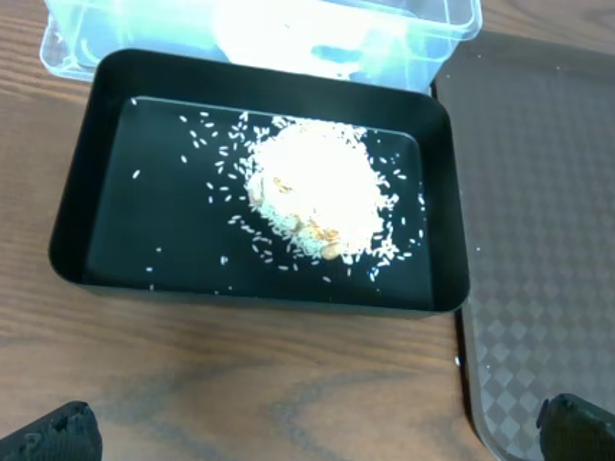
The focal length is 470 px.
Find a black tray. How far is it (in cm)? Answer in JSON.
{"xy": [98, 213], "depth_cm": 32.7}
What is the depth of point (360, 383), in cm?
32.1
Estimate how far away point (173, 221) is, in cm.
33.6
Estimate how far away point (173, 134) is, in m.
0.364
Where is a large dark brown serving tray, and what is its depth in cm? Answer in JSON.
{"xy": [614, 213], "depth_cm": 42.0}
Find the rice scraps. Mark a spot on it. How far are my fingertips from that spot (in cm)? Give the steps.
Where the fingertips would meet: pixel (311, 423), depth: about 9.5 cm
Rice scraps: pixel (313, 188), depth: about 36.7 cm
Ahead = object depth - fingertip depth = 36.7 - 9.5 = 27.2 cm
Right of the fingertips: about -0.1 cm
Down from the fingertips: about -8.8 cm
Total distance = sqrt(ahead^2 + right^2 + down^2) = sqrt(27.2^2 + (-0.1)^2 + (-8.8)^2) = 28.6 cm
